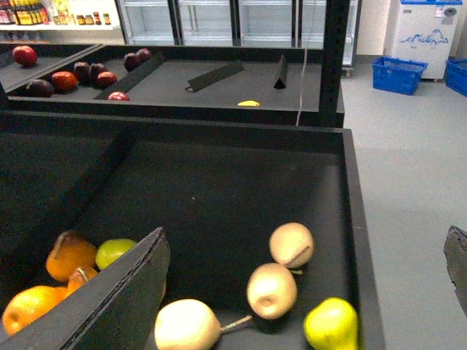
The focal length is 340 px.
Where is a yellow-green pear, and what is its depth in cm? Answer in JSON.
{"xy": [332, 326], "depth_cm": 43.5}
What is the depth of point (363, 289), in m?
0.49
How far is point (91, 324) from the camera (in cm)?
6.6
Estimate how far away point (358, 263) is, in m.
0.54
